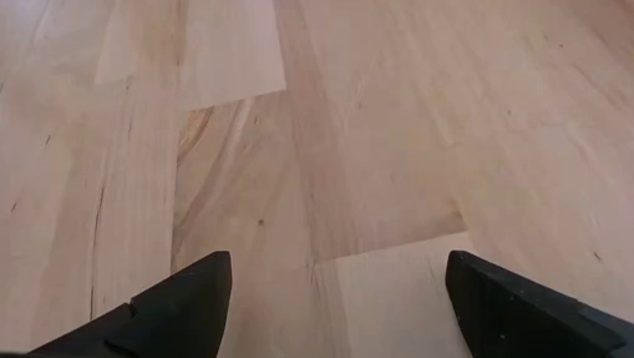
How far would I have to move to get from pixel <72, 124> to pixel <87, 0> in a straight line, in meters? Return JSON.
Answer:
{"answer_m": 0.108}
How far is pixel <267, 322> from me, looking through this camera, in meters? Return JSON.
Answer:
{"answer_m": 0.112}
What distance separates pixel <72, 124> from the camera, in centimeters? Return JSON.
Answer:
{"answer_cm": 17.6}
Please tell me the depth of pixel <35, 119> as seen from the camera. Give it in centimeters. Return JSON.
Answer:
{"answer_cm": 18.2}
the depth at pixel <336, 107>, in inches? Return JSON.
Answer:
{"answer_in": 6.2}
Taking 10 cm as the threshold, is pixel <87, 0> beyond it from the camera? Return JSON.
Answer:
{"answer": true}
